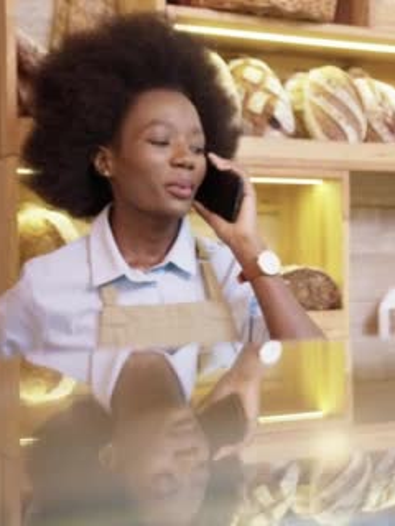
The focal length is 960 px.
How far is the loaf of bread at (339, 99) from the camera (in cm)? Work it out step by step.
Endpoints: (334, 66), (334, 141)
Actual size: about 18.0 cm
Size in pixels = 141 - 66 = 75 px
Depth = focal length * actual size / size in pixels = 960 * 18.0 / 75 = 230.4 cm
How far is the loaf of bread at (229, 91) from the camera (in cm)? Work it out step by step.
Endpoints: (211, 49), (240, 126)
Actual size: about 18.3 cm
Size in pixels = sqrt((240 - 211)^2 + (126 - 49)^2) = 82 px
Depth = focal length * actual size / size in pixels = 960 * 18.3 / 82 = 214.2 cm
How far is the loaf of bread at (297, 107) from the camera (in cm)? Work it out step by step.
Endpoints: (295, 72), (297, 136)
Actual size: about 15.5 cm
Size in pixels = sqrt((297 - 295)^2 + (136 - 72)^2) = 64 px
Depth = focal length * actual size / size in pixels = 960 * 15.5 / 64 = 232.5 cm
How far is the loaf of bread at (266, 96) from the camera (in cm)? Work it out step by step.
Endpoints: (249, 56), (270, 134)
Actual size: about 18.6 cm
Size in pixels = sqrt((270 - 249)^2 + (134 - 56)^2) = 81 px
Depth = focal length * actual size / size in pixels = 960 * 18.6 / 81 = 220.4 cm
